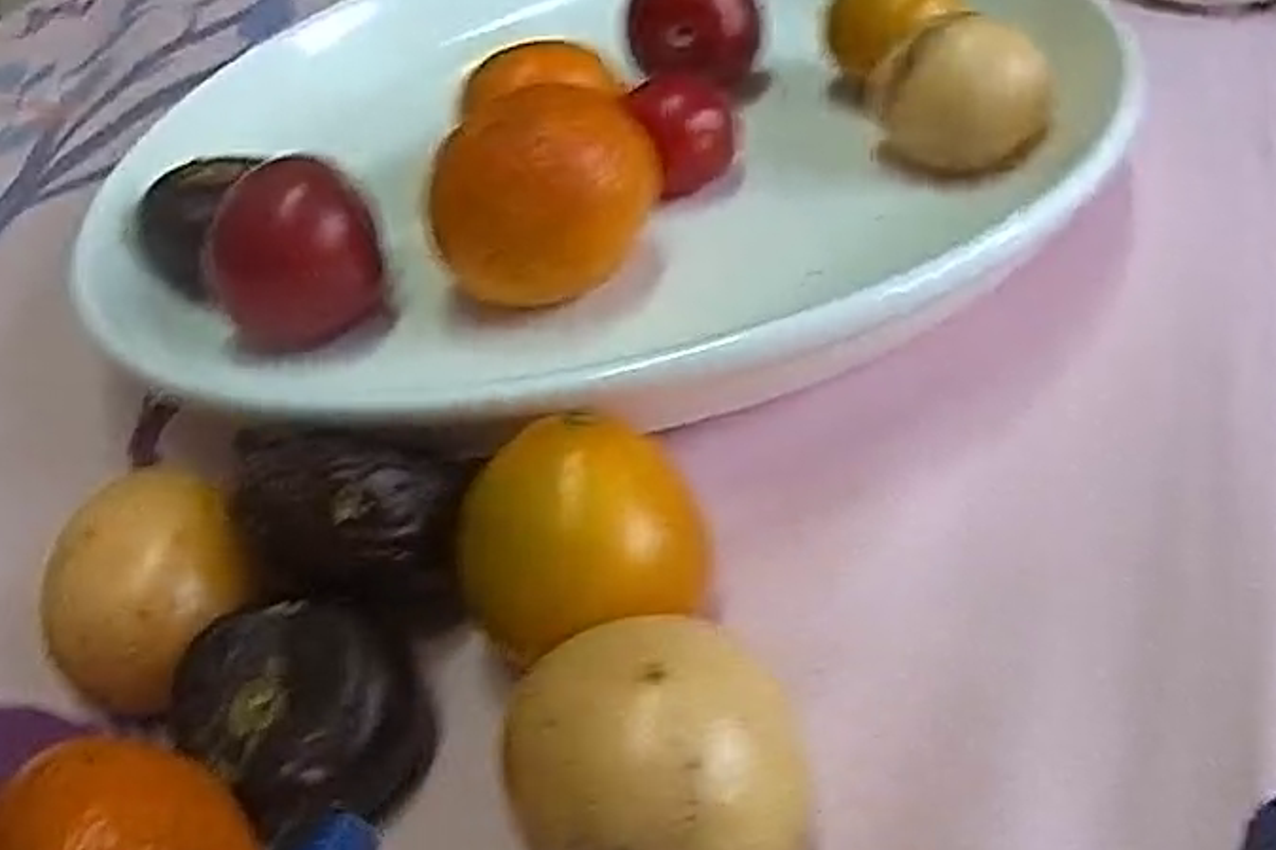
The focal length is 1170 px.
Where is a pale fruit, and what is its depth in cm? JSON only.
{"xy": [657, 782], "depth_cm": 12.8}
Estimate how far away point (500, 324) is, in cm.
23.6
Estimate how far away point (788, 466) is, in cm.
20.8
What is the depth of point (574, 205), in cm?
21.6
